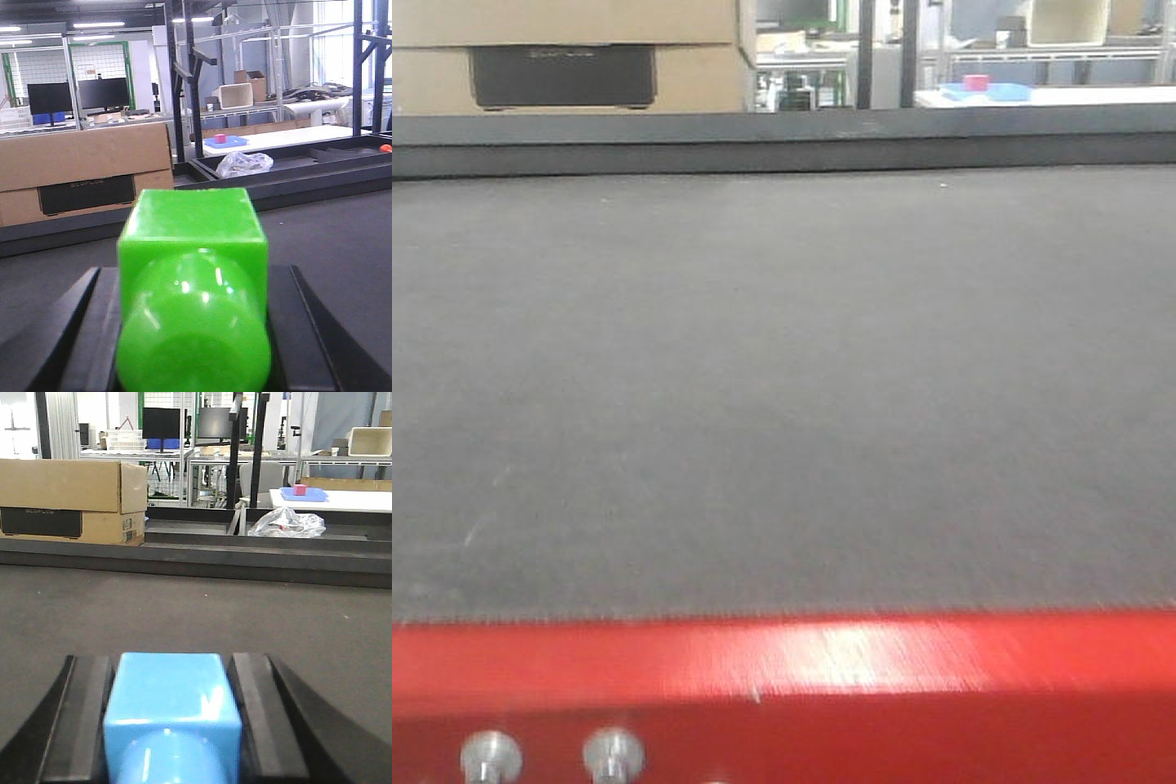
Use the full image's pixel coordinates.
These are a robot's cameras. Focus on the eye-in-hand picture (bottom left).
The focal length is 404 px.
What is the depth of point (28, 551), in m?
1.094
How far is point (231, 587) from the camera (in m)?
0.977
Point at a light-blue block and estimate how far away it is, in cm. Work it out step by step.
Position in the image: (173, 705)
Edges: (104, 718), (240, 718)
Size in pixels = 240 - 104 = 136 px
Actual size ≈ 2.9 cm
Depth = focal length × actual size / size in pixels = 404 × 2.9 / 136 = 8.6 cm
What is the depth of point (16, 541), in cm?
108.9
